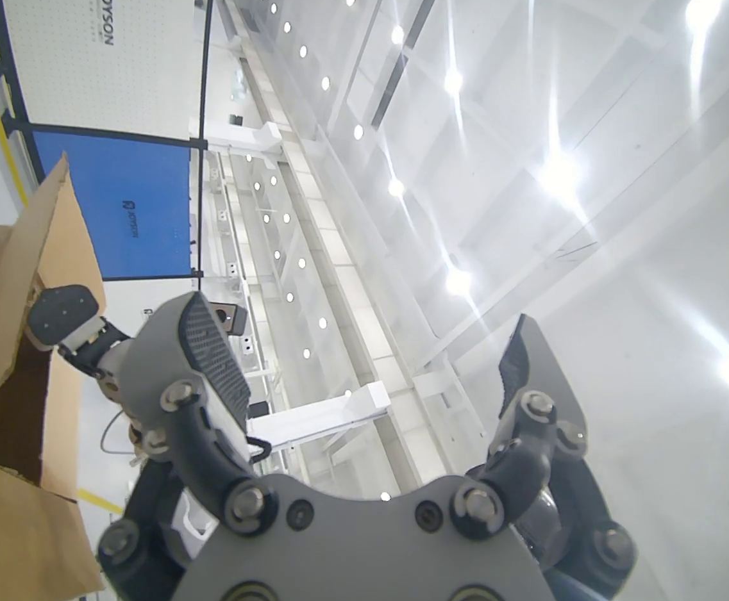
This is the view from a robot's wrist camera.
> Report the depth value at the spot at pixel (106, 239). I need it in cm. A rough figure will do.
249 cm
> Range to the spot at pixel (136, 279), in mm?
2902 mm
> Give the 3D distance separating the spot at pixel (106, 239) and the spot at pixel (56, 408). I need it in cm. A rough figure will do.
282 cm
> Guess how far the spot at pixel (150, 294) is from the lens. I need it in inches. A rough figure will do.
123 in
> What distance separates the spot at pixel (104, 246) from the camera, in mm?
2531 mm
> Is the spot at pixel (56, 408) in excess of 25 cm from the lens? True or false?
true
